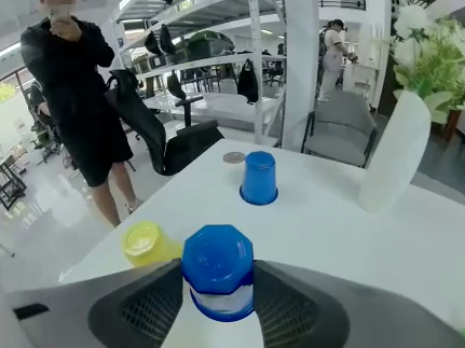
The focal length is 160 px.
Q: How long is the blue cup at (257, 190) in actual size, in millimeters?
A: ~89 mm.
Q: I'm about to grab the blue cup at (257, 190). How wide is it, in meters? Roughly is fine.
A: ~0.05 m.
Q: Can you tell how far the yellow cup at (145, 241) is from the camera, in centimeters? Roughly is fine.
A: ~16 cm.
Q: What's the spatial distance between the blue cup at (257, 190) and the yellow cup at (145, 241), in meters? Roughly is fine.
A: ~0.19 m.
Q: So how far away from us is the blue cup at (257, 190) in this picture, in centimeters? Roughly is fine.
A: ~27 cm.
